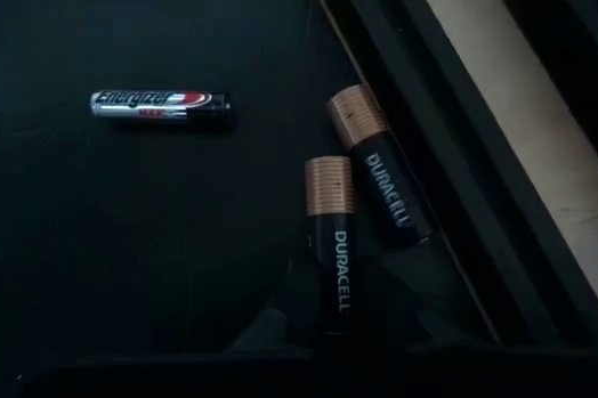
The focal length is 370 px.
Q1. How wide should I open the fingers to get around the copper-topped black battery at (382, 175)? (Unit: centimetres)
A1. 1.3

Q2. What is the true length of the copper-topped black battery at (382, 175), not its size in pixels? (Unit: centimetres)
A2. 4.5

